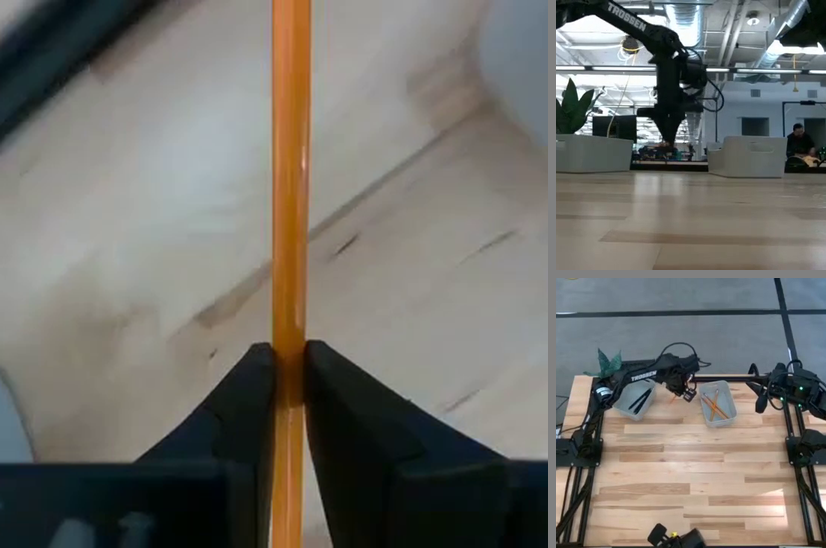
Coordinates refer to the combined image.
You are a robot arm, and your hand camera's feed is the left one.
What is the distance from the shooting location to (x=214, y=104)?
6.88 inches

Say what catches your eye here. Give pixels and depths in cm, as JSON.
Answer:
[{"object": "single orange pencil", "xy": [288, 182], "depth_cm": 9.5}]

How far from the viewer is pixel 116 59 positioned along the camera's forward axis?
6.71 inches

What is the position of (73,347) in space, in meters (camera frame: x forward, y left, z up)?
(0.192, 0.080, -0.029)

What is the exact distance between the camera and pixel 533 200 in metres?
0.184

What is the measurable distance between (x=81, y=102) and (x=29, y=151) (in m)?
0.027

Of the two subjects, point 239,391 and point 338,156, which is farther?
point 338,156

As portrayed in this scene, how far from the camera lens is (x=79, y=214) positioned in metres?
0.181

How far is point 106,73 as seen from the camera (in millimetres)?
171

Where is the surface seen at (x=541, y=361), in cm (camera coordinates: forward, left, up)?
(19.7, -10.3, -3.4)

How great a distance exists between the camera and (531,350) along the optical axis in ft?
0.644

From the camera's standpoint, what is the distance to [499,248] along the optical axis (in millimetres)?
188

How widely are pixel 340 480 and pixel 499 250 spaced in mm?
138

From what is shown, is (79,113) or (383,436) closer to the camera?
(383,436)

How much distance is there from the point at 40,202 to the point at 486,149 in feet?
0.538

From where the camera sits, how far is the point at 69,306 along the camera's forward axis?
0.617ft

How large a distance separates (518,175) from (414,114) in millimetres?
44

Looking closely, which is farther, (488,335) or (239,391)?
(488,335)
